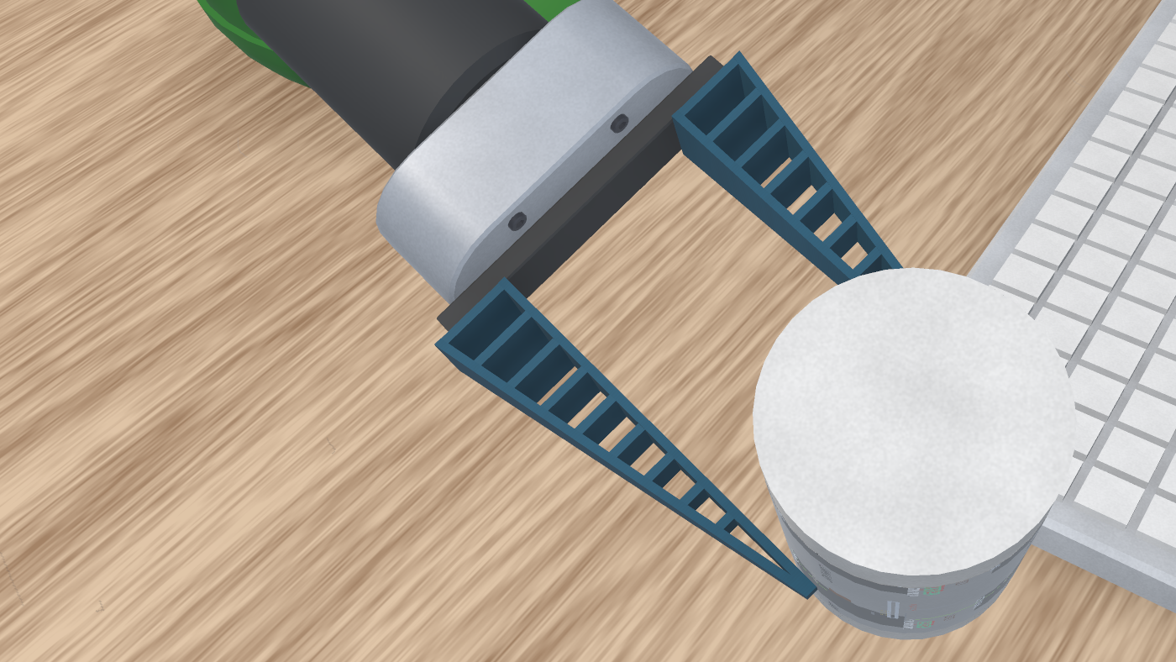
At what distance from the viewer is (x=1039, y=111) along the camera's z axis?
1.981 feet

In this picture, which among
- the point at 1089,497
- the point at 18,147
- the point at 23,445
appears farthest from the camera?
the point at 18,147

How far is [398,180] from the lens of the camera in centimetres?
36.1

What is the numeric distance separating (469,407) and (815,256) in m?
0.16

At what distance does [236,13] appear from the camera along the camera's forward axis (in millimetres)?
607

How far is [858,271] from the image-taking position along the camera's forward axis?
0.35 metres

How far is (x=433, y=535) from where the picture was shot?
45.1cm

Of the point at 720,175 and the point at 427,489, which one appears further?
the point at 427,489

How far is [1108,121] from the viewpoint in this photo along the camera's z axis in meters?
0.57

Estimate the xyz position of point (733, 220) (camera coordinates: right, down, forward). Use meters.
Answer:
(0.054, -0.041, 0.554)

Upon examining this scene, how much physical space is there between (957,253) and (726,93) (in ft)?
0.66

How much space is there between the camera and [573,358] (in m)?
0.35

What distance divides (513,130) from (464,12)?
0.03 metres

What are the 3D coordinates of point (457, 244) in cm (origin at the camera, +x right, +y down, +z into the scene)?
(-3.1, -2.0, 35.4)

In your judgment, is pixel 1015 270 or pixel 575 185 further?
pixel 1015 270

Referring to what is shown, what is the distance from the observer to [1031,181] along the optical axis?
57.2 cm

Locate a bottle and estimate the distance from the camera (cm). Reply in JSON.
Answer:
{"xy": [912, 446], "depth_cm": 26.5}

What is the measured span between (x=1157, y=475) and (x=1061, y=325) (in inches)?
2.47
